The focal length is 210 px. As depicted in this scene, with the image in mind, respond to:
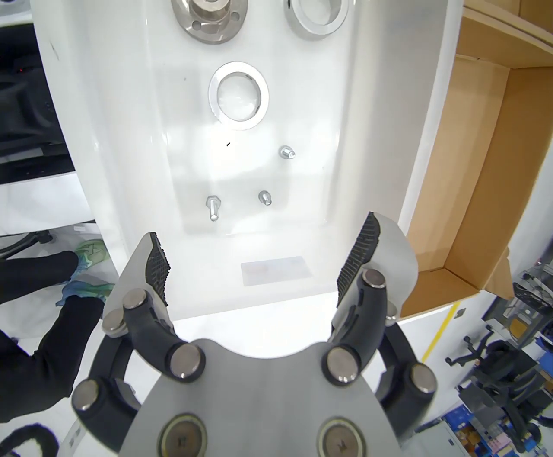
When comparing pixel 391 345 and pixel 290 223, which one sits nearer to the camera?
pixel 391 345

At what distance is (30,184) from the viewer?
0.461 m

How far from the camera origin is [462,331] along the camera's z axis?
86.16 inches

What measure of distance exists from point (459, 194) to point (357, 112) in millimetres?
220

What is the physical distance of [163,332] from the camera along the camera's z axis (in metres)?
0.068

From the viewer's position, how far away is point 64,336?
70.6cm

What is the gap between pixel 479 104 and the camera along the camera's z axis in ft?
0.755

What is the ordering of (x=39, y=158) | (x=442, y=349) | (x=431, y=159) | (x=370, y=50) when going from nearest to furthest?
1. (x=370, y=50)
2. (x=431, y=159)
3. (x=39, y=158)
4. (x=442, y=349)

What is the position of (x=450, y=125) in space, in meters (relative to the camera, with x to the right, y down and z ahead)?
(0.230, -0.119, 0.234)

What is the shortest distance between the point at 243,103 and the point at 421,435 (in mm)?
6744

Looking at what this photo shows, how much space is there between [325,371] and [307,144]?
19.7 cm

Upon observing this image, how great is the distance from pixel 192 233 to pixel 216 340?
0.601 feet

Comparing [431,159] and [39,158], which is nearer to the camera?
[431,159]

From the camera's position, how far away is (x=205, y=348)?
0.062 meters

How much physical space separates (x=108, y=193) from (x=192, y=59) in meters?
0.125

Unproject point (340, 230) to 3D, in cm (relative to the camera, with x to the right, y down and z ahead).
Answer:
(9.9, 1.2, 26.9)

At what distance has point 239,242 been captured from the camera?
245 millimetres

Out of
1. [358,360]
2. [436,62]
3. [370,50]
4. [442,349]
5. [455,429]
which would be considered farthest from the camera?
[455,429]

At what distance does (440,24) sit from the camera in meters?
0.102

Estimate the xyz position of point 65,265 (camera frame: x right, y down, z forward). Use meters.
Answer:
(-0.749, 0.166, 0.761)

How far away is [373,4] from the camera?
6.43 inches

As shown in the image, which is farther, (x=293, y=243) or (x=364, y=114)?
(x=293, y=243)

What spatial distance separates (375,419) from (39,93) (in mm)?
742
